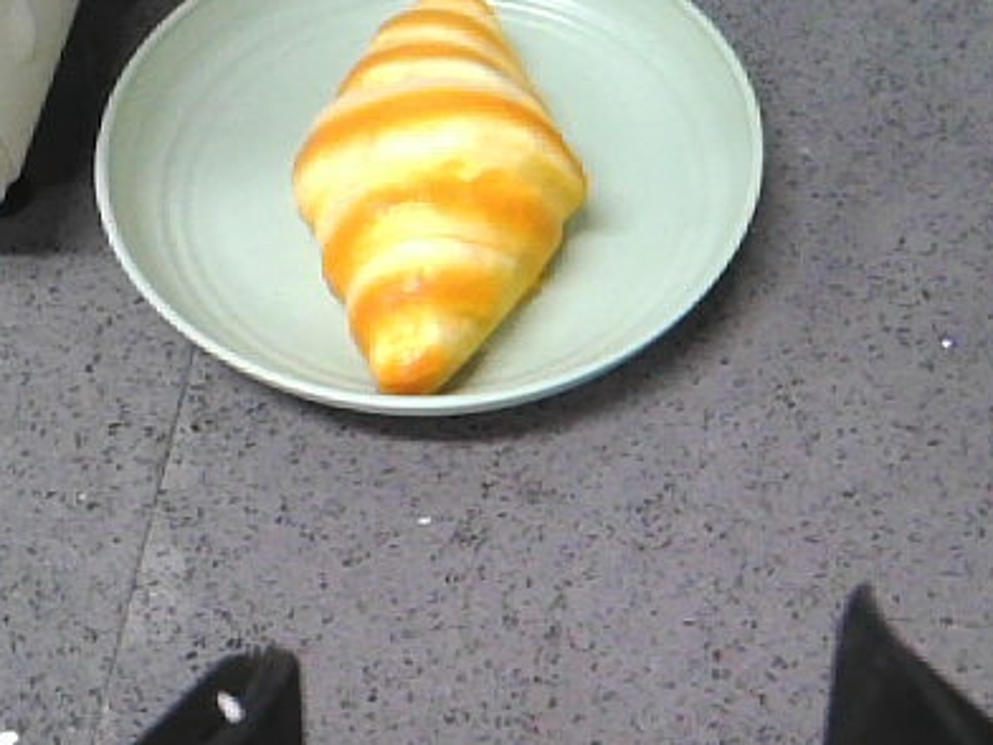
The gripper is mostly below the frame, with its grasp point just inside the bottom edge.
the bread along-axis offset from the fingertips (centimeters)	23.5
the plate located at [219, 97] range from camera (centimeters)	40.1
side offset from the fingertips to the plate (centimeters; use signs: + is left)	+10.6
required lateral move for the bread	left
